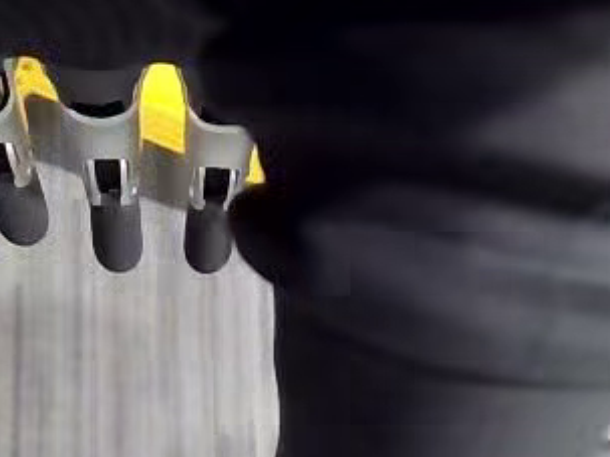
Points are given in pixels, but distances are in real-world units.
Please estimate how far the spot at 500,411 lies from the spot at 37,9.

Around 76 millimetres.

What's the distance to the spot at 564,427 from the camera position?

Around 69 millimetres.

Which one is closer up, the spot at 7,329 or the spot at 37,9?

The spot at 37,9.

Along the viewing direction, how far away is the spot at 290,145?

Around 69 millimetres.

